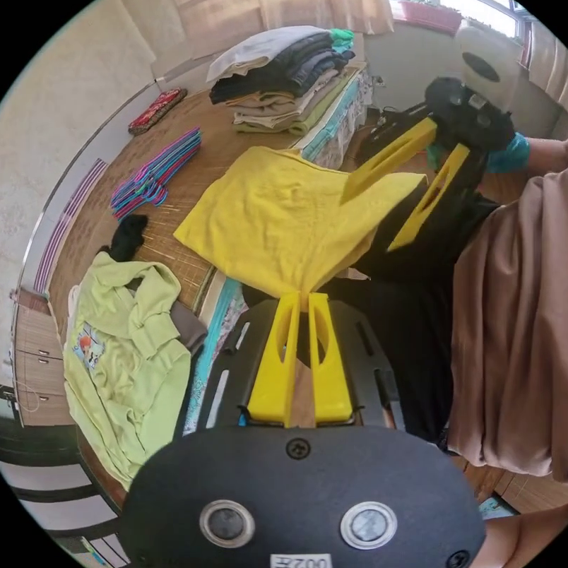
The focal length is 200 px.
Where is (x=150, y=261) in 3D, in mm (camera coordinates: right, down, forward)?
(-389, -68, 515)

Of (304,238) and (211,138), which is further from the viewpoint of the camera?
(211,138)

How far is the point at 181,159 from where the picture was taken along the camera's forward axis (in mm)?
641

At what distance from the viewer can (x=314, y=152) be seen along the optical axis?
53.8 cm

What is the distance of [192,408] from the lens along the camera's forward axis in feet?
1.234

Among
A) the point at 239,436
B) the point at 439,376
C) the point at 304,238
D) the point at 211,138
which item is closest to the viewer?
the point at 239,436

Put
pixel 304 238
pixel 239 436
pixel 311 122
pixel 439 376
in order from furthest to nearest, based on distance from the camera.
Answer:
pixel 311 122
pixel 304 238
pixel 439 376
pixel 239 436

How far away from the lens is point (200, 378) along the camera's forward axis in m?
0.379

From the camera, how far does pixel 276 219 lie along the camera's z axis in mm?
405

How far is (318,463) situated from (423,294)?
0.269m

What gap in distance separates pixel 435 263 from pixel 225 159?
26.39 inches

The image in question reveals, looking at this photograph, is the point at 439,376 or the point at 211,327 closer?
the point at 439,376

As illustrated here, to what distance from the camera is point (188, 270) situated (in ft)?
1.480

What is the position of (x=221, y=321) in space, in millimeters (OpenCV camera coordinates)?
(-133, 77, 410)

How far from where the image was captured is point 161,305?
374 mm

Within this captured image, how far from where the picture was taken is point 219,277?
0.408 metres

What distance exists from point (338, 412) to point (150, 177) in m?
0.764

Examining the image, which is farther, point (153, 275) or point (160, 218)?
point (160, 218)

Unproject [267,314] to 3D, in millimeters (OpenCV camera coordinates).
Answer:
(-9, 16, 102)

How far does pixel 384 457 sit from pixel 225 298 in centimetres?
39.9

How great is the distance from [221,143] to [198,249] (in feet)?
1.671

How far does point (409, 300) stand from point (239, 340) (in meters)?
0.244

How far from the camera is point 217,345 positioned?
16.11 inches
